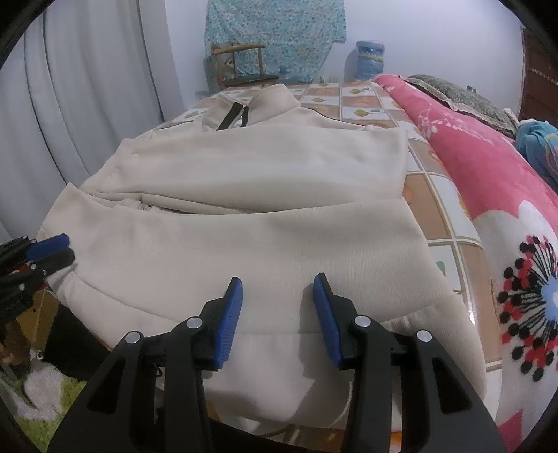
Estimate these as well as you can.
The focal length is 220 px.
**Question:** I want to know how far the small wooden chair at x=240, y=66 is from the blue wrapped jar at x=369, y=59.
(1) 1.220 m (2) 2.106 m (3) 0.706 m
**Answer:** (1) 1.220 m

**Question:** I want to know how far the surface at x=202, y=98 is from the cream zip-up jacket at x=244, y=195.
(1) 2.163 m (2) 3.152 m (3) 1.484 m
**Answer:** (1) 2.163 m

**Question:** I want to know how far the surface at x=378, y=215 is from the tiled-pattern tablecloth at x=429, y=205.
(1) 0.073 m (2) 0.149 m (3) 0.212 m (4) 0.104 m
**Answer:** (1) 0.073 m

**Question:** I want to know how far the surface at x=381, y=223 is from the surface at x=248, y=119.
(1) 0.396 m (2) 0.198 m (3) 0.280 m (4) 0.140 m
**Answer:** (3) 0.280 m

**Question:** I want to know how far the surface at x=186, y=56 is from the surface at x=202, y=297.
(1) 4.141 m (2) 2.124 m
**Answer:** (2) 2.124 m

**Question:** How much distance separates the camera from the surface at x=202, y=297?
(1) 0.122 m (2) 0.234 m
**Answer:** (1) 0.122 m

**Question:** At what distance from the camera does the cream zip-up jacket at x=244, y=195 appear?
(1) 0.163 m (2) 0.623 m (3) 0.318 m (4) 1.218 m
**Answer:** (1) 0.163 m

